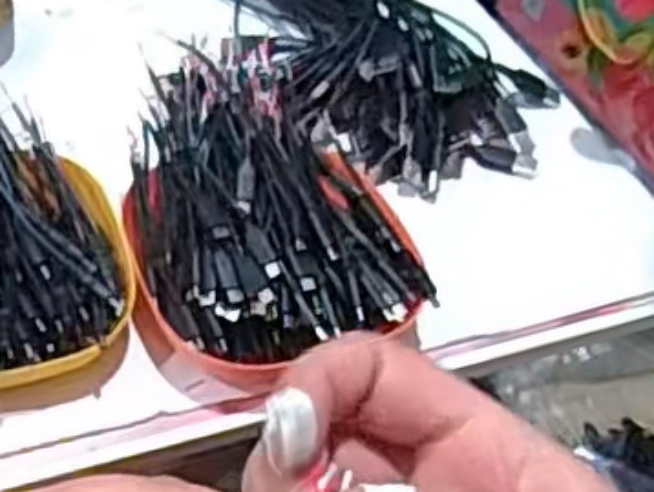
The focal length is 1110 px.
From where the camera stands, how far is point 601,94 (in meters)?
1.134

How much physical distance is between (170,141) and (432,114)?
0.536 ft

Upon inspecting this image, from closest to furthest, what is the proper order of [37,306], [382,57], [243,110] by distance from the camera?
[37,306] → [243,110] → [382,57]

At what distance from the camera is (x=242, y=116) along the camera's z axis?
1.827 feet

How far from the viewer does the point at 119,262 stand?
1.693 feet

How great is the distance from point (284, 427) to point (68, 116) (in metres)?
0.409

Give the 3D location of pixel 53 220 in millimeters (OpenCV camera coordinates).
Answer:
(-129, -12, 514)

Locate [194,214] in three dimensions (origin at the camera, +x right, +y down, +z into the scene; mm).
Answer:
(-62, -15, 519)

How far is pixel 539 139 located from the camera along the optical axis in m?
0.678

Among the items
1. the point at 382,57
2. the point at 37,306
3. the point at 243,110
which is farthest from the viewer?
the point at 382,57

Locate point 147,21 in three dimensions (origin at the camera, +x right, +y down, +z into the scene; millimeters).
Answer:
(-114, -143, 696)

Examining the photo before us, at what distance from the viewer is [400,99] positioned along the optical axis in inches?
24.47

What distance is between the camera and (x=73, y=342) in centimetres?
48.2

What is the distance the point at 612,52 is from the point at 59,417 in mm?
778

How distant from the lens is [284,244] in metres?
0.509

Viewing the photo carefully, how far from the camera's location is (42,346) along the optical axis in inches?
18.68

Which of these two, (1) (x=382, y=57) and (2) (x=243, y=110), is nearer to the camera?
(2) (x=243, y=110)

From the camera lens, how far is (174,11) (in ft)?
2.319

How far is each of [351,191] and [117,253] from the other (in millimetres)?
124

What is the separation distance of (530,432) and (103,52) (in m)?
0.471

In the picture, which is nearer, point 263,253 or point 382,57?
point 263,253

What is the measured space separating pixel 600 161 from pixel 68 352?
34.5cm

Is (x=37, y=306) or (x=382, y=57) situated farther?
(x=382, y=57)
